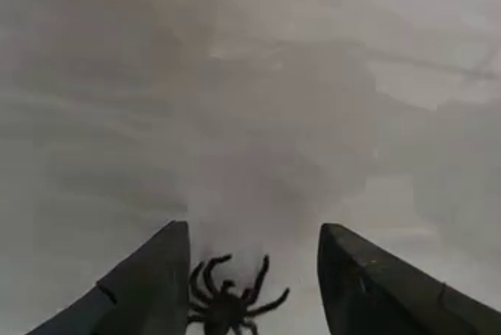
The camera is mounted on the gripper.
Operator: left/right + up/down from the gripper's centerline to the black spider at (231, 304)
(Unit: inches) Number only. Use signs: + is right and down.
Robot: [-0.3, +0.6]
